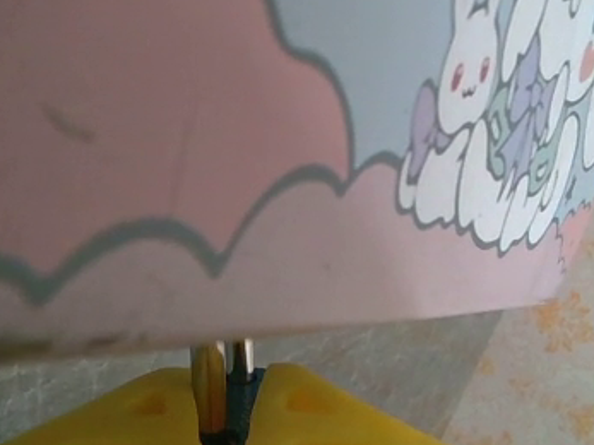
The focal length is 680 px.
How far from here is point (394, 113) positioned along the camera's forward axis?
7.2 centimetres

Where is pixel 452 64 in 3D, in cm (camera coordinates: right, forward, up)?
(1.7, 7.7, 1.8)

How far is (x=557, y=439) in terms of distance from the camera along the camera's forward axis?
0.64 m

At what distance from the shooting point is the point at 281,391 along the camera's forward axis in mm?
86

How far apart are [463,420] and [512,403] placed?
1.91 inches

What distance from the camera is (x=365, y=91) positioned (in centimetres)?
6.6

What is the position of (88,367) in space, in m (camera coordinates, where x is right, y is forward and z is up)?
(-0.052, 0.167, -0.036)

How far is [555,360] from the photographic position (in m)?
0.65

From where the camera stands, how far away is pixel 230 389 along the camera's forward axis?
85 mm

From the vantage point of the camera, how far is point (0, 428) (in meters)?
0.15

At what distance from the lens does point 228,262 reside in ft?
0.20

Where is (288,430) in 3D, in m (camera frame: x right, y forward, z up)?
(-0.001, 0.076, -0.023)

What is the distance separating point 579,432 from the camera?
0.63m
